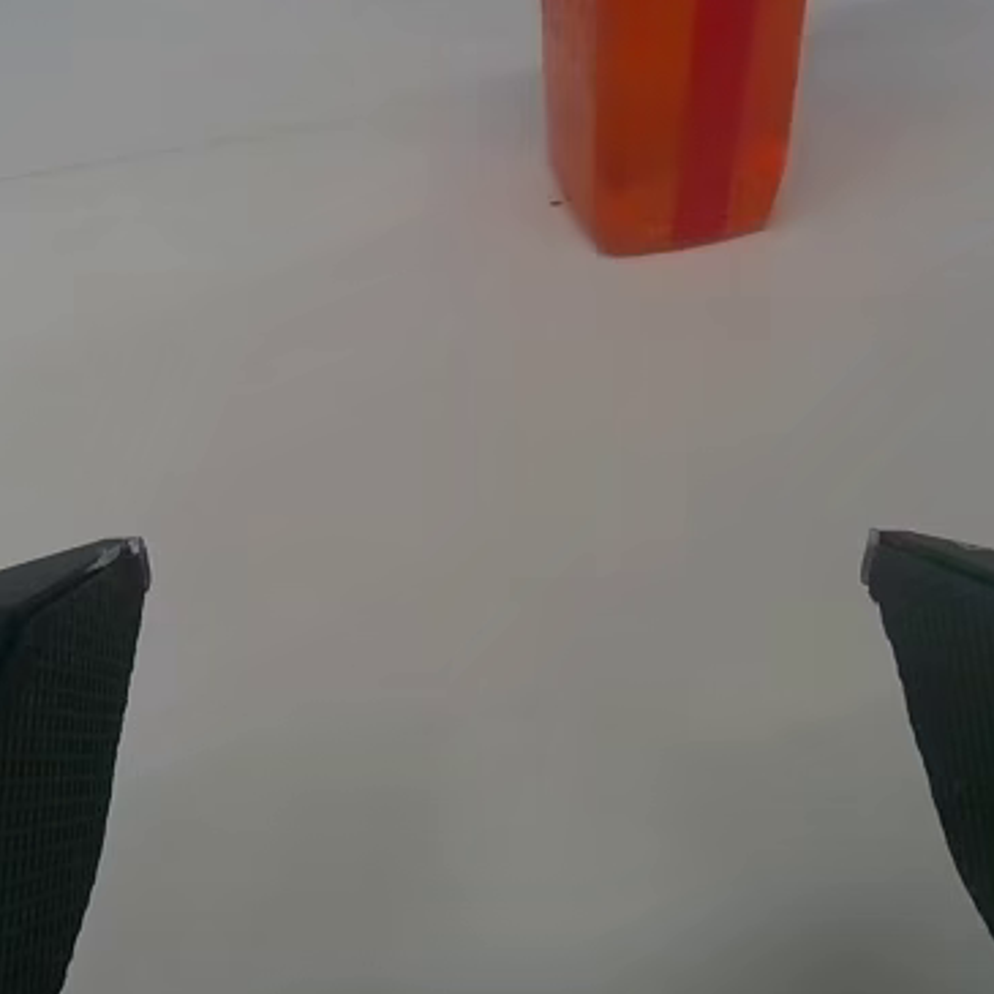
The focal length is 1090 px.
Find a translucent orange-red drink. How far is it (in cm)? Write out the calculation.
Position in the image: (671, 88)
Endpoints: (543, 36), (802, 36)
Size in the image = 802 - 543 = 259 px
True size ≈ 5.0 cm
Depth = focal length * true size / size in the image = 1090 * 5.0 / 259 = 21.0 cm
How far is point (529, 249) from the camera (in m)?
0.237
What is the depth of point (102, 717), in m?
0.090
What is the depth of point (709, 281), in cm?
22.2
